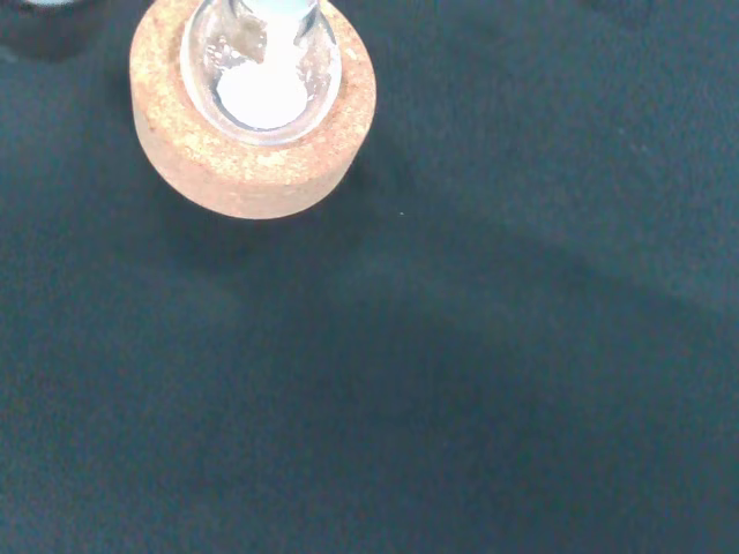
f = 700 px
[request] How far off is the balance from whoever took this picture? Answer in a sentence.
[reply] This photo doesn't show any balance.
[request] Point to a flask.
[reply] (263, 70)
